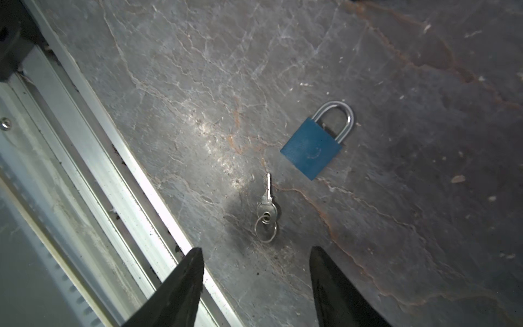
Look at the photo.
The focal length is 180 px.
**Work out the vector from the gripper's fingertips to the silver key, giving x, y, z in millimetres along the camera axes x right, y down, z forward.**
8, -18, 25

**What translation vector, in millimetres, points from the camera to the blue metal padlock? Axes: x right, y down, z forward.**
30, -5, 102

